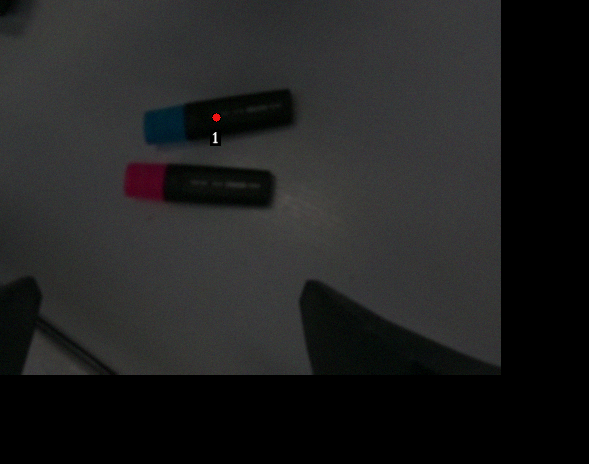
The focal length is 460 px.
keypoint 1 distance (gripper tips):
18.9 cm
